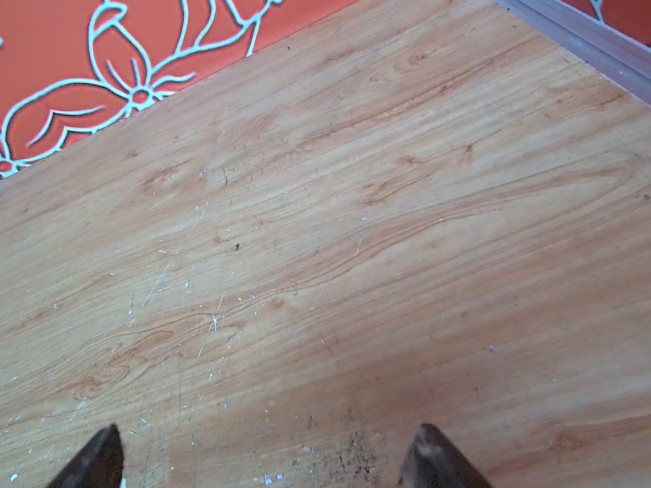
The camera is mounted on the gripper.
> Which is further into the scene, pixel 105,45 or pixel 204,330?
pixel 105,45
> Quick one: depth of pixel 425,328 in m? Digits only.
0.236
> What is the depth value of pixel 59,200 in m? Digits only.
0.421
